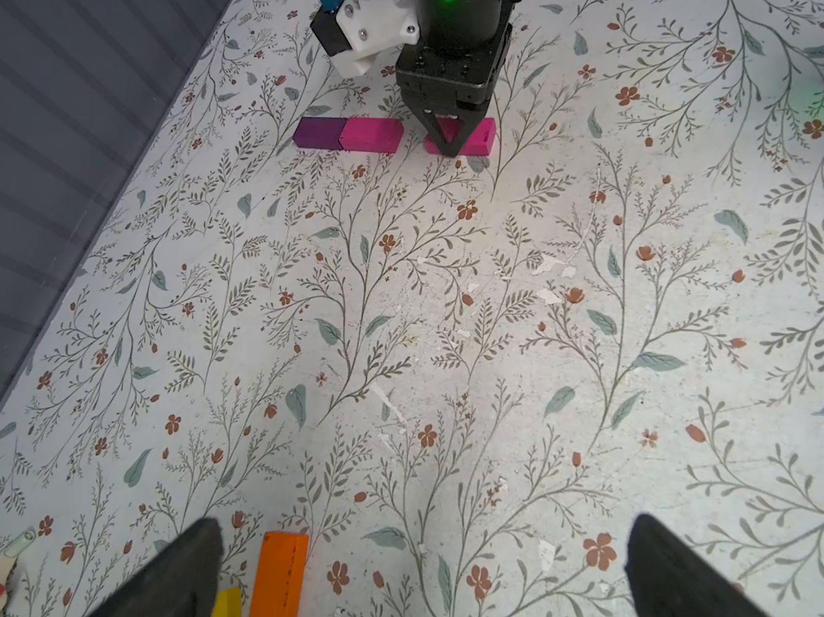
Looking at this image, if the gripper moves 70 cm forward, will the fingertips travel beyond the pink block @ column 371, row 135? Write 1 for yes and 0 for no. 1
Is 30 cm forward too short, in the sense that the gripper's fingertips would stop short of the purple block @ column 320, row 131? Write 1 for yes and 0 for no. 1
From the camera's view, is my hand to the right of the orange block @ column 275, row 598? Write 1 for yes and 0 for no. 1
Compared to the purple block @ column 320, row 131, is the orange block @ column 275, row 598 down or up on screen? down
is the claw on the right of the purple block @ column 320, row 131? Write 1 for yes and 0 for no. 1
Should the robot shift its gripper right or left to make more space between the gripper and the pink block @ column 371, row 135? right
Moving the purple block @ column 320, row 131 so it sits at the orange block @ column 275, row 598: farther from the camera, or closer to the camera? closer
